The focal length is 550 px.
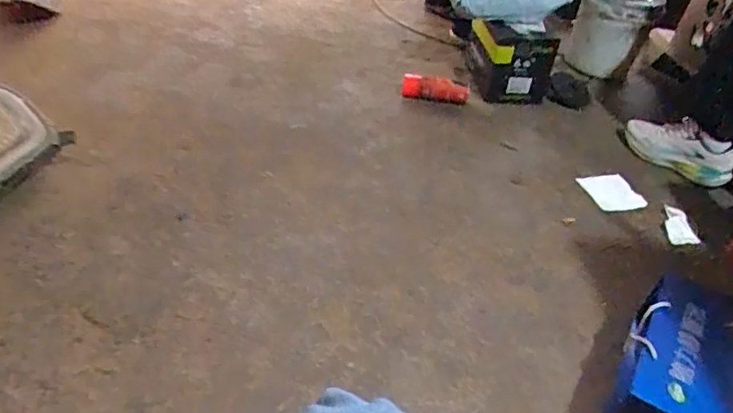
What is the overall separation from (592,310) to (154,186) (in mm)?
954

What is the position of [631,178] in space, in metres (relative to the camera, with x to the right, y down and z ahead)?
(0.713, -0.074, 1.475)

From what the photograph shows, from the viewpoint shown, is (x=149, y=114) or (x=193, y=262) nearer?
(x=193, y=262)

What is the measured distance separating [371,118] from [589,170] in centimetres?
62.0

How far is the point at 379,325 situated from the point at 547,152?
0.806 meters

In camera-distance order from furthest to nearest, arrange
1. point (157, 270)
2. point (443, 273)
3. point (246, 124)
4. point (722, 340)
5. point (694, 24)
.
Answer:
point (694, 24) > point (246, 124) > point (443, 273) > point (157, 270) > point (722, 340)

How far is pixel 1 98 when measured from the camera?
1.105 metres

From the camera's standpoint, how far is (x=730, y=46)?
145.8 cm

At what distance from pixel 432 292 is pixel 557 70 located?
3.461 feet

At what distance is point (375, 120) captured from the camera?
1.609m

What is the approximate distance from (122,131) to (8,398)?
0.704 meters

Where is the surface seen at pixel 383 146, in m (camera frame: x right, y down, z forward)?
(0.047, -0.166, 1.511)

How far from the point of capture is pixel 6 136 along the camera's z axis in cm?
108.4

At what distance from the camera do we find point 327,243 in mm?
1164

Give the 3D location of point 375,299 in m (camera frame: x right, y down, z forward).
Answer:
(0.018, 0.179, 1.056)

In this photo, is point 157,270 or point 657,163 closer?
point 157,270

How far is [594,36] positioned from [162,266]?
5.017 feet

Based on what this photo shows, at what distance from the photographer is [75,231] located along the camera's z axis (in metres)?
1.082

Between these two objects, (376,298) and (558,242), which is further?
(558,242)

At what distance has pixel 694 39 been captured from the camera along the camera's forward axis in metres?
1.776

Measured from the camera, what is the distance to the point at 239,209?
117.6 centimetres

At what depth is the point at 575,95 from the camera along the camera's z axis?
185.4 centimetres

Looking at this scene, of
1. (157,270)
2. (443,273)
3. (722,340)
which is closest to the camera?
(722,340)
